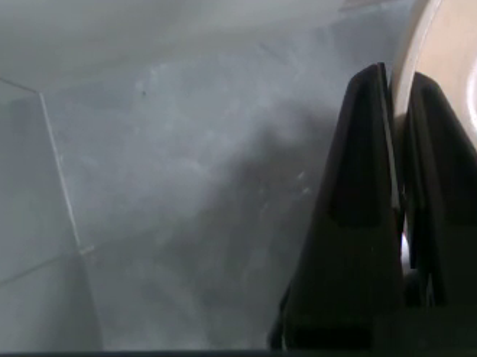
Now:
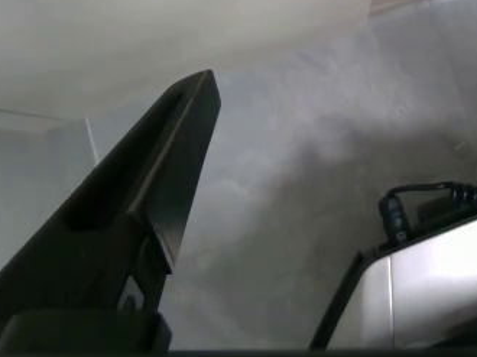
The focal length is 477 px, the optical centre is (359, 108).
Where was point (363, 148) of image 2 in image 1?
[317, 133]
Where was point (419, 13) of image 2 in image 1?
[371, 15]
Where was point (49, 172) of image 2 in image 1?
[13, 144]
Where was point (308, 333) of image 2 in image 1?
[262, 303]
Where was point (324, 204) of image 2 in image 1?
[280, 184]
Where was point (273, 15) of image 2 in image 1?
[267, 4]
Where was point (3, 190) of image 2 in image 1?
out of view
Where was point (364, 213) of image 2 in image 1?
[317, 192]
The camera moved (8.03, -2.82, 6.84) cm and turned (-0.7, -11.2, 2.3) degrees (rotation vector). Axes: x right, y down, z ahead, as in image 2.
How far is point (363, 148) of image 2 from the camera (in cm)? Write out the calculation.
Match in image 1: (317, 133)
Lens distortion: small
Corrected for the turn = (317, 133) rotated by (0.7, 11.2, -2.3) degrees = (411, 127)
Parallax in x = 411 - 363 = 48 px
Pixels from centre = 411 - 359 = 52 px
Depth = (focal length · move right - pixels from centre · move ahead) / parallax = (477 · 8.03 - 52 · 6.84) / 48 = (3830.31 - 355.68) / 48 = 3474.63 / 48 = 72.4 cm
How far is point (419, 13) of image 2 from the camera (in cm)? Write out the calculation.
Match in image 1: (371, 15)
Lens distortion: small
Corrected for the turn = (371, 15) rotated by (0.7, 11.2, -2.3) degrees = (462, 4)
Parallax in x = 462 - 419 = 43 px
Pixels from centre = 462 - 359 = 103 px
Depth = (focal length · move right - pixels from centre · move ahead) / parallax = (477 · 8.03 - 103 · 6.84) / 43 = (3830.31 - 704.52) / 43 = 3125.79 / 43 = 72.7 cm
